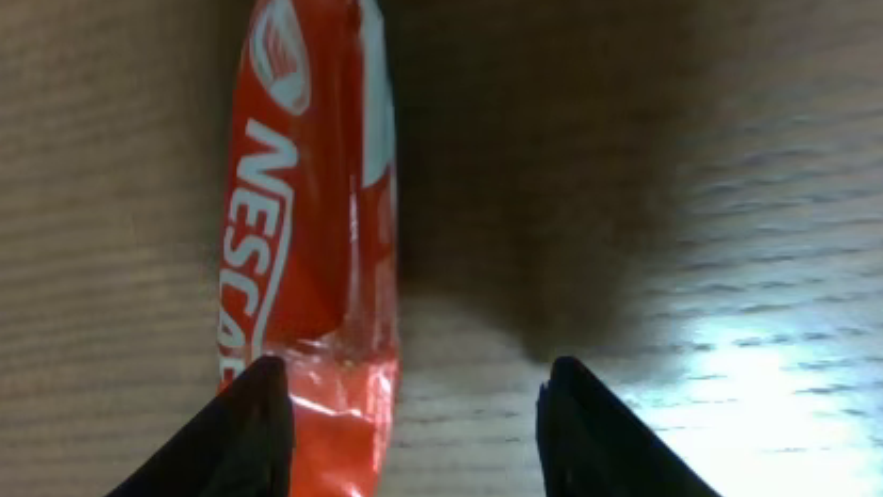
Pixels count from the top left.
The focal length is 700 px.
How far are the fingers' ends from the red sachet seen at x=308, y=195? Around 3.1 cm
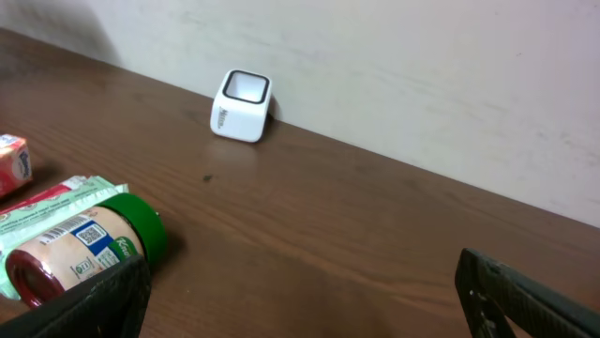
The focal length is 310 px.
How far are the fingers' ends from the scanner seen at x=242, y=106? Around 41.0 cm
